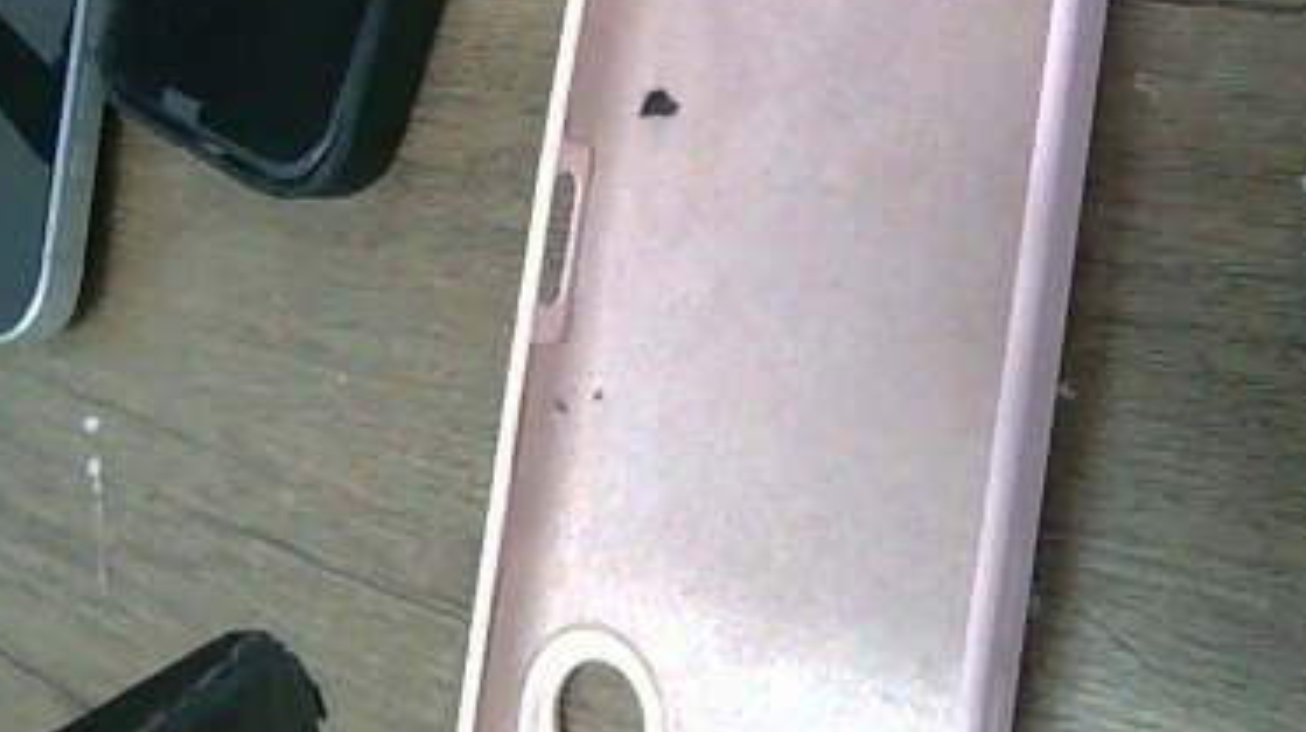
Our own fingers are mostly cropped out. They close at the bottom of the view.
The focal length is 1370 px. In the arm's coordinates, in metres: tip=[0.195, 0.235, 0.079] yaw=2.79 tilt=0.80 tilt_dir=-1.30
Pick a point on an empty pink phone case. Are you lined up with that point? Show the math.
Empty pink phone case: at (803, 411)
Where the gripper would land, going straight down: (1173, 637)
Error right in the image ≈ -0.047 m
Error up in the image ≈ 0.025 m
Image right, in the arm's axes = (cos(yaw), sin(yaw)) = (cos(2.79), sin(2.79)) = (-0.939, 0.344)
Image up, in the arm's axes = (-sin(yaw), cos(yaw)) = (-0.344, -0.939)
Move = error right * image right + error up * image up = -0.047 * (-0.939, 0.344) + 0.025 * (-0.344, -0.939) = (0.036, -0.040) m
Target = tip + move = (0.195, 0.235) + (0.036, -0.040) = (0.231, 0.195) m
Length of the move = sqrt(0.036^2 + (-0.040)^2) = 0.054 m
Lined up (within 0.02 m)? 0.054 >= 0.02, so no
